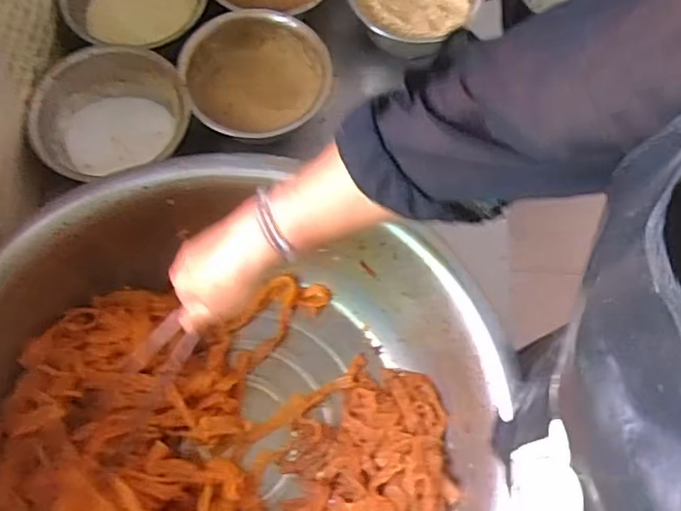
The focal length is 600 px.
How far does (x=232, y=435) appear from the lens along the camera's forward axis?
662mm

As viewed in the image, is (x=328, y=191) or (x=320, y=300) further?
(x=320, y=300)

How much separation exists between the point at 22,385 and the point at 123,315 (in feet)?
0.39

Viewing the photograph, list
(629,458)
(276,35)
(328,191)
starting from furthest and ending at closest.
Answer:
1. (276,35)
2. (328,191)
3. (629,458)

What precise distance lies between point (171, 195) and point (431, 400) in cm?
35.5

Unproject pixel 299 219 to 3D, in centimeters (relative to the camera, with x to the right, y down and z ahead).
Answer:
(-3.0, -2.6, 43.7)

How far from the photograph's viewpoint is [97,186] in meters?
0.60

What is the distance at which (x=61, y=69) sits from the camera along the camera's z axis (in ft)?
2.44

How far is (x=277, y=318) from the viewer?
0.72m

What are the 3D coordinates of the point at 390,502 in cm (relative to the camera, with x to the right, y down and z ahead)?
(5.0, 24.6, 60.0)

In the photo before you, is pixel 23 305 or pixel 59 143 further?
pixel 59 143

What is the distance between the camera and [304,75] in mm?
783

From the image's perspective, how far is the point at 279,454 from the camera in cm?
67.4

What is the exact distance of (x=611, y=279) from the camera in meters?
0.23

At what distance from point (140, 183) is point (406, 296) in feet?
1.00

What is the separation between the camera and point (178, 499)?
623 millimetres

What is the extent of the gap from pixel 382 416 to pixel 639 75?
0.48 m

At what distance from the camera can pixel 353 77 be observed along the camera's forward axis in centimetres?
88.9

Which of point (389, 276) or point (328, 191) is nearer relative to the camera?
point (328, 191)

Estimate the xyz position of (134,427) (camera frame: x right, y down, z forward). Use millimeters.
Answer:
(-208, 173, 609)

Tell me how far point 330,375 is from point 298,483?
124 mm

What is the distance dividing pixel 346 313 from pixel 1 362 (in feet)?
1.22

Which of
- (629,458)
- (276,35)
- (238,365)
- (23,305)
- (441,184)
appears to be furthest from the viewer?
(276,35)
